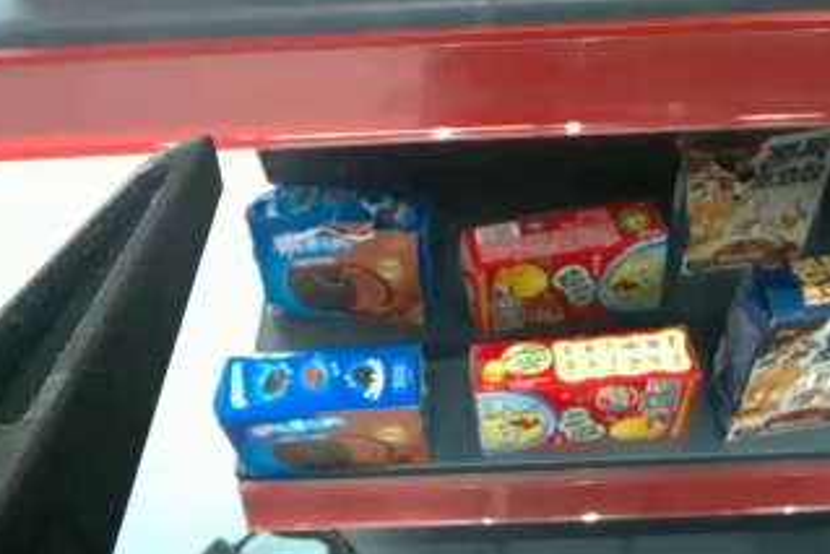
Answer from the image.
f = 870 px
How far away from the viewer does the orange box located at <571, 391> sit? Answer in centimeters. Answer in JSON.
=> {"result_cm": 57.2}
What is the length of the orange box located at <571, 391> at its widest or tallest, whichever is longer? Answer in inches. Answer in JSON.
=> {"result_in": 5.8}
